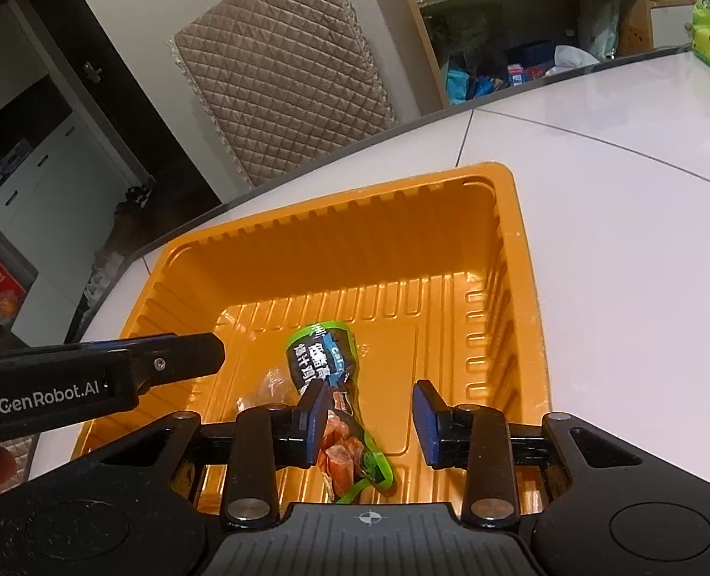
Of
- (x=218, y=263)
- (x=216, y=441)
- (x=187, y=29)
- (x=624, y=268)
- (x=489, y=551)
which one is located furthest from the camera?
(x=187, y=29)

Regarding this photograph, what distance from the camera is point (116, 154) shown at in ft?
8.412

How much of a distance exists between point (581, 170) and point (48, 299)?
2.374m

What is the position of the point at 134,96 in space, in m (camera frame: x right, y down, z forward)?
(-1.562, -1.338, 2.393)

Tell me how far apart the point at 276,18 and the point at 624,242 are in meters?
0.898

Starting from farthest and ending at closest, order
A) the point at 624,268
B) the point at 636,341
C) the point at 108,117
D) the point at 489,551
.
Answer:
the point at 108,117 > the point at 624,268 > the point at 636,341 > the point at 489,551

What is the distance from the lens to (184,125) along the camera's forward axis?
3.858 feet

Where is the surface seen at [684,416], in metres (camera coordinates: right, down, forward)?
(0.170, 0.067, 0.157)

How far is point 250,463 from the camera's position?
0.070 metres

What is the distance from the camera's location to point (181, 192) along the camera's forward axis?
98.36 inches

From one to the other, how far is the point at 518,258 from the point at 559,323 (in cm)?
7.1

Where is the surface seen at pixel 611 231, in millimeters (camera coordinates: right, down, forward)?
(178, -40, 247)

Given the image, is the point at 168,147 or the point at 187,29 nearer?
the point at 187,29

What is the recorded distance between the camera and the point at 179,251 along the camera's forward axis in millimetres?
322

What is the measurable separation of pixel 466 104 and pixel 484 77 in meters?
0.598

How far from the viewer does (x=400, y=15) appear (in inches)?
31.33

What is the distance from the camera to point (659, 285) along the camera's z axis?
0.680 feet

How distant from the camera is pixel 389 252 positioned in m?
0.278

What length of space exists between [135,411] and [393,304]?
0.197 metres

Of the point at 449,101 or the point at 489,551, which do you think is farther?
the point at 449,101

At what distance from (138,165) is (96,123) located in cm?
49.7

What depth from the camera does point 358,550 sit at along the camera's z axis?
0.048m

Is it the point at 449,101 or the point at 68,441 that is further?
the point at 449,101
